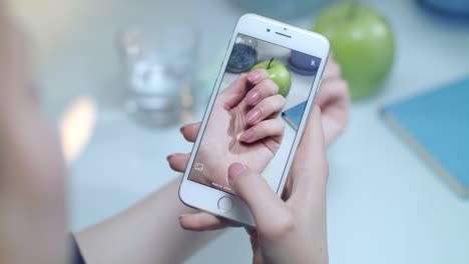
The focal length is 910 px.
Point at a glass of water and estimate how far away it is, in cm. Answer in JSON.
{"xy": [159, 73], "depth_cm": 86.7}
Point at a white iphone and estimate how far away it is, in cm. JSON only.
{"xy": [262, 116], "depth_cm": 60.3}
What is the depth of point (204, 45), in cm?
86.4
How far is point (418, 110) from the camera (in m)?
0.828
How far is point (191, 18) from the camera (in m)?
0.904
